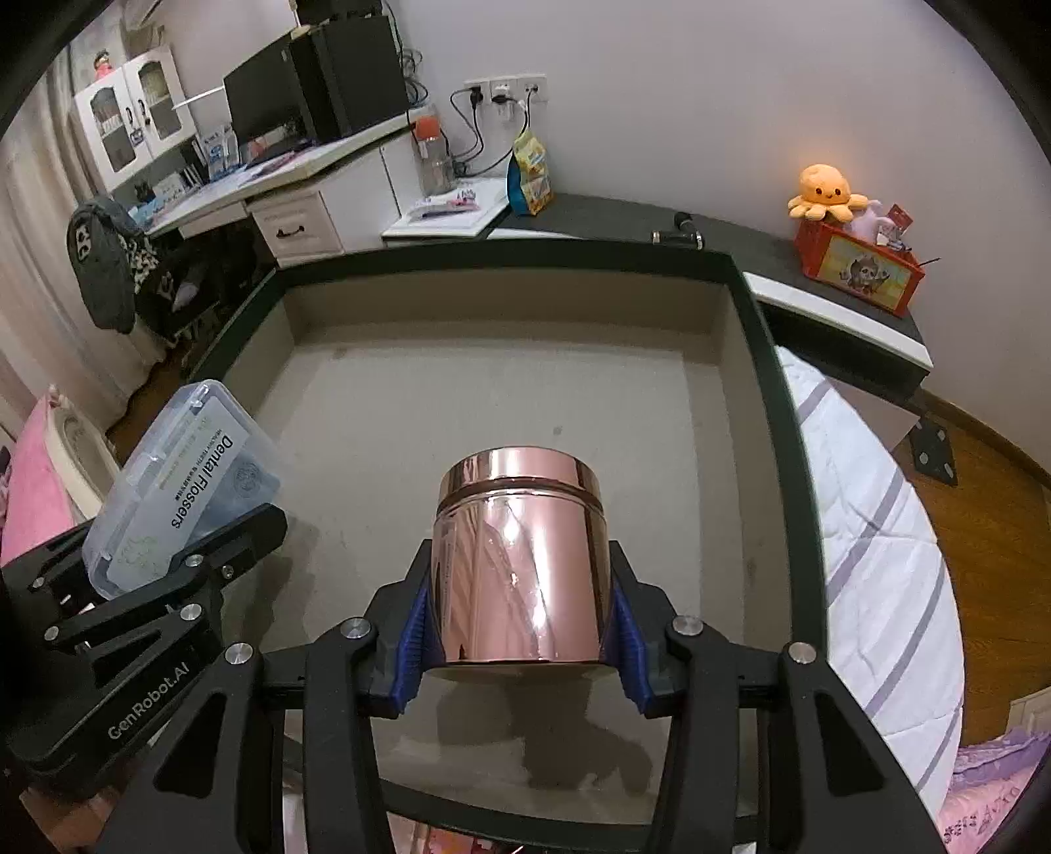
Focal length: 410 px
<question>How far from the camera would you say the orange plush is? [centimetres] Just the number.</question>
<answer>58</answer>
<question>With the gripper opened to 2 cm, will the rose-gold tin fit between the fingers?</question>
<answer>no</answer>
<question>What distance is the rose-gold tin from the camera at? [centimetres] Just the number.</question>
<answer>9</answer>
